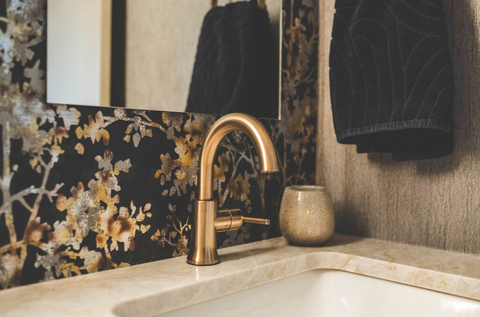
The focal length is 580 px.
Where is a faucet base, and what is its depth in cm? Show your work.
Pixel: (203, 235)
Opposite edges: (202, 264), (205, 200)
Size in the image = √((205 - 202)² + (264 - 200)²) = 64 px
Physical size ≈ 9.1 cm
Distance = focal length × physical size / size in the image = 580 × 9.1 / 64 = 82.5 cm
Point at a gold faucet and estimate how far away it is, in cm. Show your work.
Pixel: (205, 186)
Opposite edges: (197, 264), (247, 114)
Size in the image = √((247 - 197)² + (264 - 114)²) = 158 px
Physical size ≈ 22.3 cm
Distance = focal length × physical size / size in the image = 580 × 22.3 / 158 = 81.9 cm
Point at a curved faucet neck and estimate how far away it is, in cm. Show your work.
Pixel: (217, 137)
Opposite edges: (198, 173), (263, 126)
Size in the image = √((263 - 198)² + (173 - 126)²) = 80 px
Physical size ≈ 11.1 cm
Distance = focal length × physical size / size in the image = 580 × 11.1 / 80 = 80.5 cm
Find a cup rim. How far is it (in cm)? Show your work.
Pixel: (306, 188)
Opposite edges: (285, 187), (326, 189)
Size in the image = √((326 - 285)² + (189 - 187)²) = 41 px
Physical size ≈ 6.9 cm
Distance = focal length × physical size / size in the image = 580 × 6.9 / 41 = 97.6 cm
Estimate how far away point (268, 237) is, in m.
1.004
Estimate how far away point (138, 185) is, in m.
0.819
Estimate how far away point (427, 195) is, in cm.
94.3
